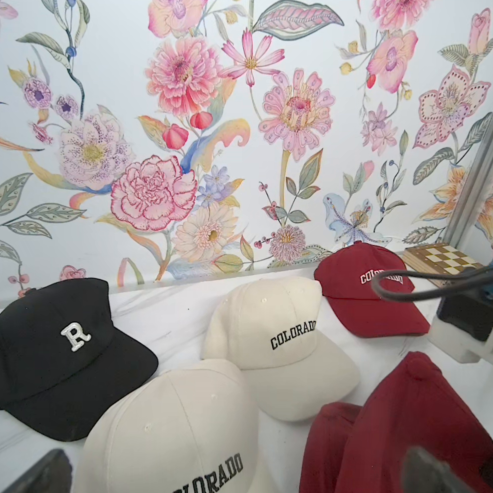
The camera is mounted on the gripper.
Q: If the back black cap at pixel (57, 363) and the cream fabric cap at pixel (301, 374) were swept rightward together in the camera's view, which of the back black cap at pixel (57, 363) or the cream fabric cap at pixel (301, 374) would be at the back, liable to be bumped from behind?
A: The back black cap
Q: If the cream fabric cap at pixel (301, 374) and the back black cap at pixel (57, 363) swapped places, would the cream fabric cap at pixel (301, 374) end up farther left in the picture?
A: Yes
